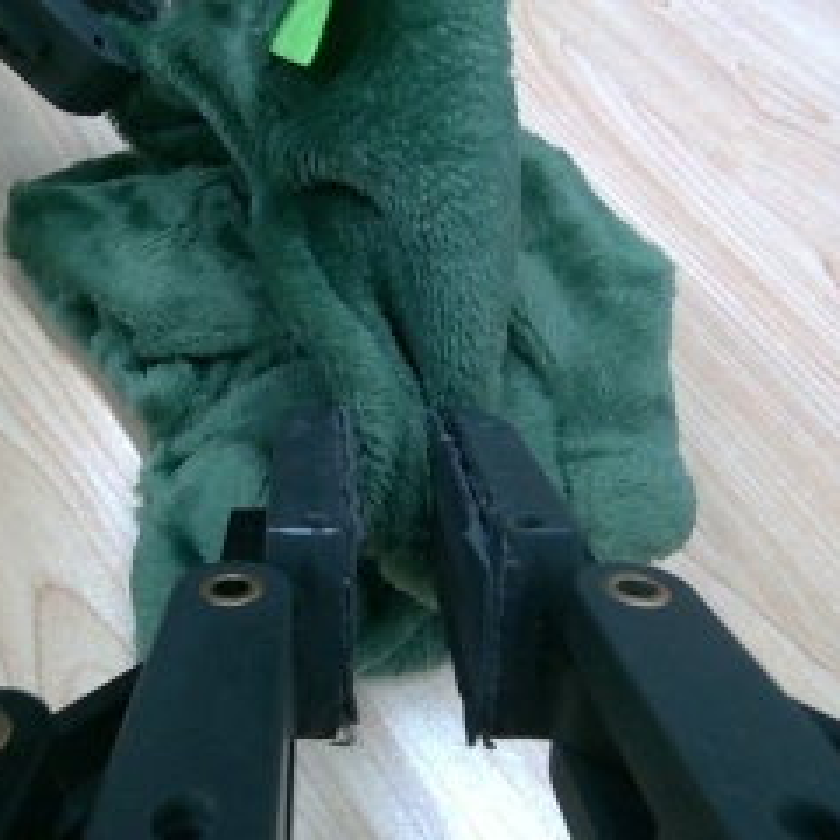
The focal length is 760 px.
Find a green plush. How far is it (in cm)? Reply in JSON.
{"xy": [337, 243], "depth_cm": 11.8}
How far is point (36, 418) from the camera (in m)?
0.183
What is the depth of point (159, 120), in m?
0.190
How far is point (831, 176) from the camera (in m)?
0.239
